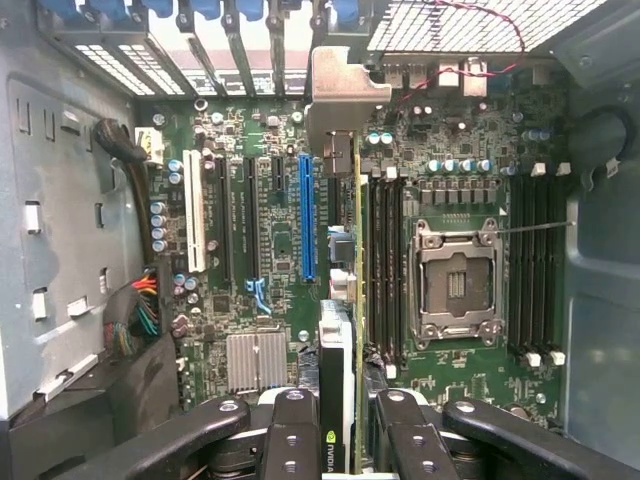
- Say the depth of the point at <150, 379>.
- Roughly 22.8 centimetres.
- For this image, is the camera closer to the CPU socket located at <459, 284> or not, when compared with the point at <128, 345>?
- No.
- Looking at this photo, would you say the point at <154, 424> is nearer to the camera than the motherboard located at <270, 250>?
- Yes.
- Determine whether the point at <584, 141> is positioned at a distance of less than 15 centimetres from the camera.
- No.
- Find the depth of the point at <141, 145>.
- Roughly 25.5 centimetres.
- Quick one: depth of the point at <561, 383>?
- Roughly 32.2 centimetres.
